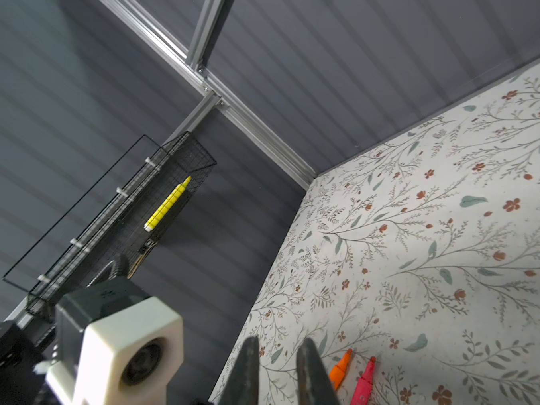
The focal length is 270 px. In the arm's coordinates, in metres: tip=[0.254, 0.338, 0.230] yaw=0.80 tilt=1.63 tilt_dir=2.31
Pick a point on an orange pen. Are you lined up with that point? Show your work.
Orange pen: at (340, 365)
Spot straight below the gripper: (276, 354)
Offset right in the picture: about -0.111 m, after correcting for the viewing angle (in raw pixels, the point is right of the landing spot)
Offset up in the picture: about 0.167 m, after correcting for the viewing angle (in raw pixels, the point is below the landing spot)
Picture right, in the arm's axes = (cos(yaw), sin(yaw)) = (cos(0.80), sin(0.80)) = (0.697, 0.717)
Picture up, in the arm's axes = (-sin(yaw), cos(yaw)) = (-0.717, 0.697)
Move = offset right * picture right + offset up * picture up = -0.111 * (0.697, 0.717) + 0.167 * (-0.717, 0.697) = (-0.197, 0.037) m
Target = tip + move = (0.254, 0.338) + (-0.197, 0.037) = (0.057, 0.375) m
Distance to move = sqrt((-0.197)^2 + 0.037^2) = 0.200 m
Lined up (within 0.02 m)? 0.200 >= 0.02, so no
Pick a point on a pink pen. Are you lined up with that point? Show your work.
Pink pen: at (361, 395)
Spot straight below the gripper: (276, 354)
Offset right in the picture: about -0.093 m, after correcting for the viewing angle (in raw pixels, the point is right of the landing spot)
Offset up in the picture: about 0.124 m, after correcting for the viewing angle (in raw pixels, the point is below the landing spot)
Picture right, in the arm's axes = (cos(yaw), sin(yaw)) = (cos(0.80), sin(0.80)) = (0.697, 0.717)
Picture up, in the arm's axes = (-sin(yaw), cos(yaw)) = (-0.717, 0.697)
Move = offset right * picture right + offset up * picture up = -0.093 * (0.697, 0.717) + 0.124 * (-0.717, 0.697) = (-0.154, 0.020) m
Target = tip + move = (0.254, 0.338) + (-0.154, 0.020) = (0.100, 0.358) m
Distance to move = sqrt((-0.154)^2 + 0.020^2) = 0.155 m
Lined up (within 0.02 m)? 0.155 >= 0.02, so no
